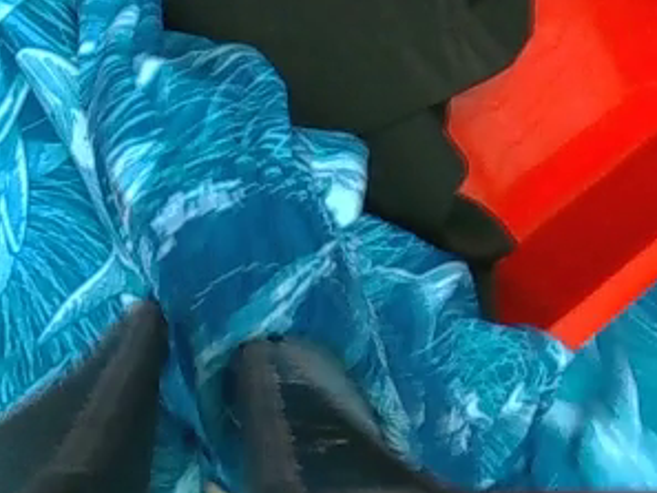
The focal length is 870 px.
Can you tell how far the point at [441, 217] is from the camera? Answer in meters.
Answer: 0.284 m
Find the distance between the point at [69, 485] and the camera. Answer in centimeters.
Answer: 7.0 cm
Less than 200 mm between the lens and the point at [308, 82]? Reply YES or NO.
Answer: NO
